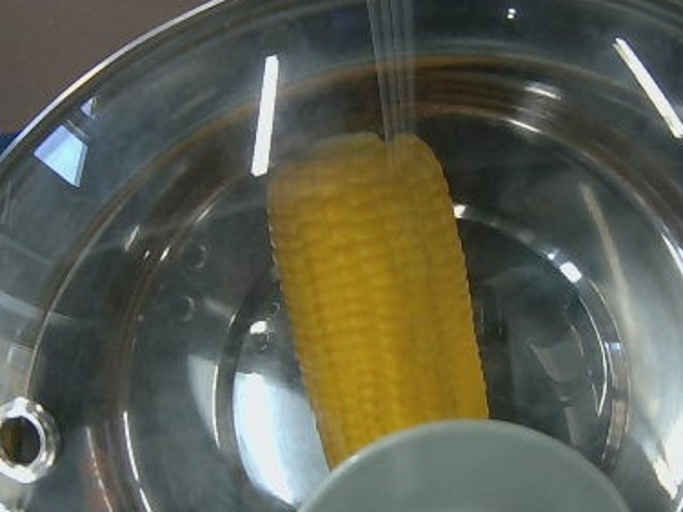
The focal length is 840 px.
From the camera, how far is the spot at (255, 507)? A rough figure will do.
27 centimeters
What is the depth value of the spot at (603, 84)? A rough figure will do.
18 centimeters
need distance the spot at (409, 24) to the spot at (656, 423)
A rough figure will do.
16 centimeters
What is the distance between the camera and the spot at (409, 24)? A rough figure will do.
18 centimeters
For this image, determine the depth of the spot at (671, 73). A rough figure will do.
18 centimeters
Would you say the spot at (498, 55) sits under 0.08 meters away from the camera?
Nope
